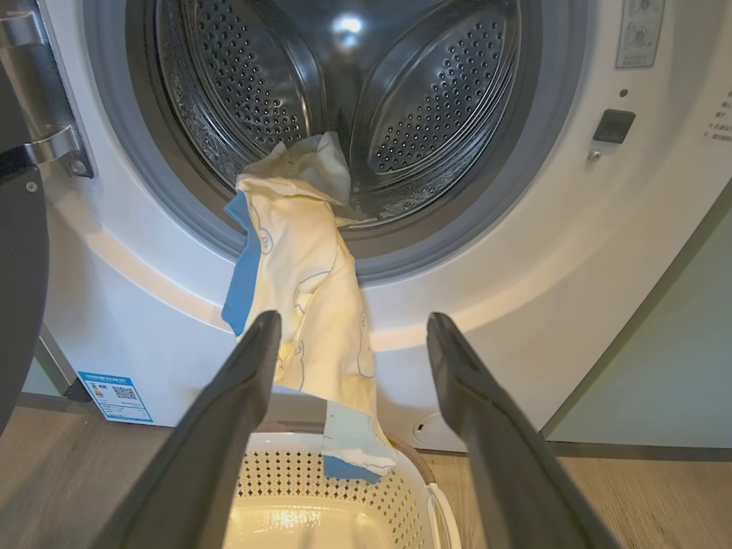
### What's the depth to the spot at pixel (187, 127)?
Relative to the camera, the spot at pixel (187, 127) sits at a depth of 0.337 metres.

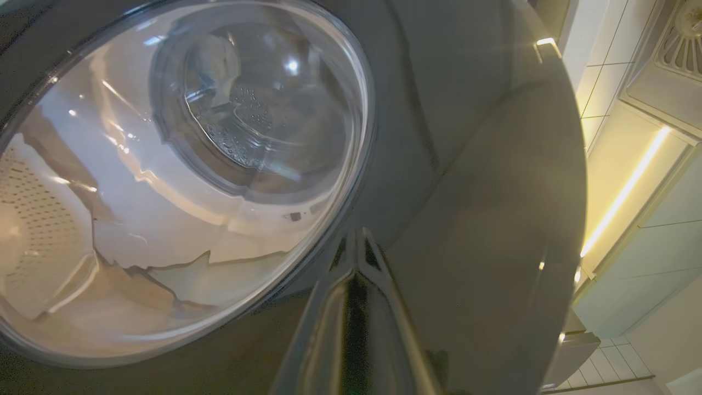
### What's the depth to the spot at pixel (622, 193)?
Relative to the camera, the spot at pixel (622, 193) sits at a depth of 0.546 metres.

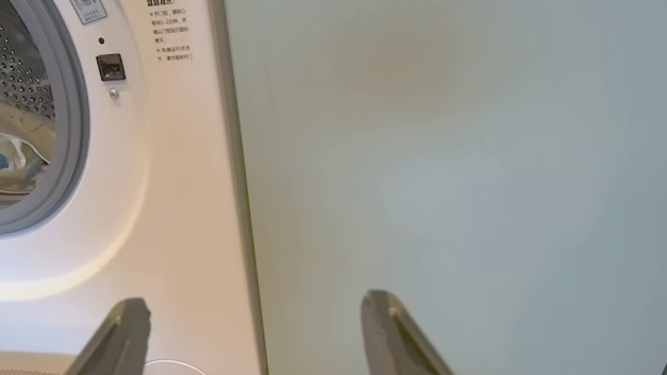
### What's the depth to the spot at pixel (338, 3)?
Relative to the camera, the spot at pixel (338, 3) sits at a depth of 0.397 metres.

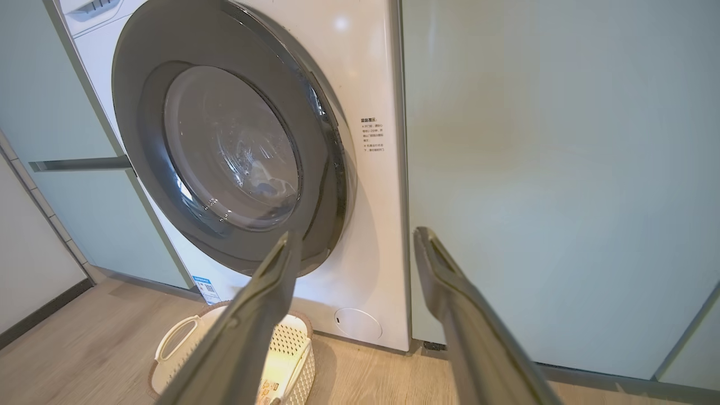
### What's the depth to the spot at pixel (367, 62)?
Relative to the camera, the spot at pixel (367, 62) sits at a depth of 0.335 metres.

